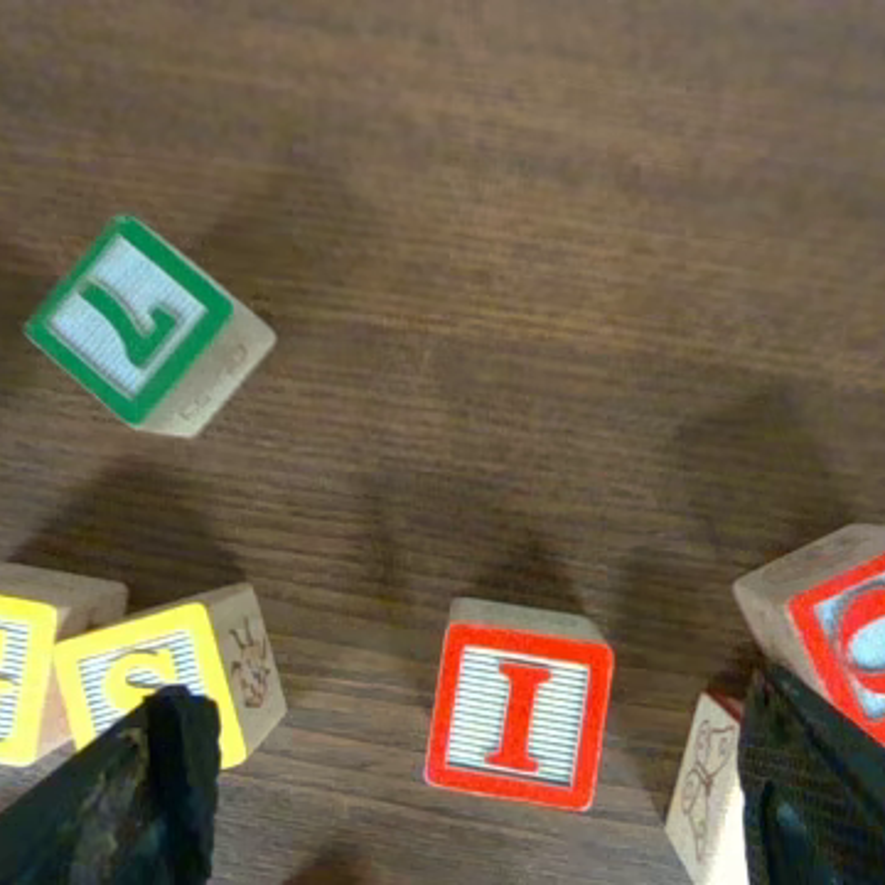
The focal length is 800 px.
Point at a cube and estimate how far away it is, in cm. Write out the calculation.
Location: (529, 655)
Opposite edges: (439, 692), (606, 717)
Span in the image = √((606 − 439)² + (717 − 692)²) = 169 px
True span ≈ 3.0 cm
Depth = focal length × true span / span in the image = 800 × 3.0 / 169 = 14.2 cm
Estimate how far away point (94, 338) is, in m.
0.15
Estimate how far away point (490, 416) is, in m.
0.17
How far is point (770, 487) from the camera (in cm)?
17.1
